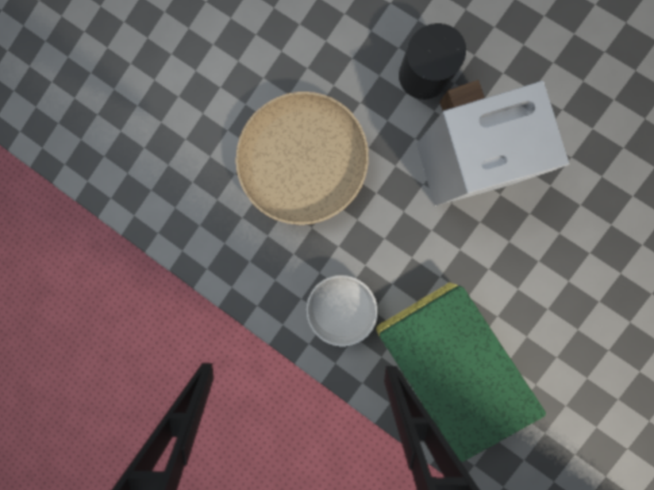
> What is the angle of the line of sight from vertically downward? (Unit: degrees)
1°.
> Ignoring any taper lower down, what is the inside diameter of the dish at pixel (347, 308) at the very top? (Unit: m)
0.05 m.
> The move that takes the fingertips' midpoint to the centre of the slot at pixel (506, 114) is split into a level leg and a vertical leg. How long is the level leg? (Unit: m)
0.18 m.
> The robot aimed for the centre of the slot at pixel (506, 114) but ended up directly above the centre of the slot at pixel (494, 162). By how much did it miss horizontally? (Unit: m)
0.03 m.
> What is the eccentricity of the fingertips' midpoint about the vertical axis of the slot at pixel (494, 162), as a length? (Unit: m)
0.15 m.
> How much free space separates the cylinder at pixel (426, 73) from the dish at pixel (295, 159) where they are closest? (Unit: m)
0.05 m.
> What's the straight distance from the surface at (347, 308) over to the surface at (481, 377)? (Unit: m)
0.11 m.
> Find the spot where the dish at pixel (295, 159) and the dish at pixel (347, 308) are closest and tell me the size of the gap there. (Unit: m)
0.05 m.
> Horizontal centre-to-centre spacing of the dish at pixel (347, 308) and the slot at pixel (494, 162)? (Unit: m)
0.14 m.
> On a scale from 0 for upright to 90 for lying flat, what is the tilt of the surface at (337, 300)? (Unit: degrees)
90°.
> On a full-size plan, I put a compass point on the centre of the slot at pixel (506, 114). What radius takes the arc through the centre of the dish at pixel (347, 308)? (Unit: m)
0.17 m.
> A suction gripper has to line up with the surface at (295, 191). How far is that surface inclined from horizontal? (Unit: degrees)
0°.
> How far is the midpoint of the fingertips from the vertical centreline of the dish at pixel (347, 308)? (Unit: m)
0.02 m.
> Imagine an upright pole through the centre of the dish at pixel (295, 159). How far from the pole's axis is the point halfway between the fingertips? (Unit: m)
0.12 m.
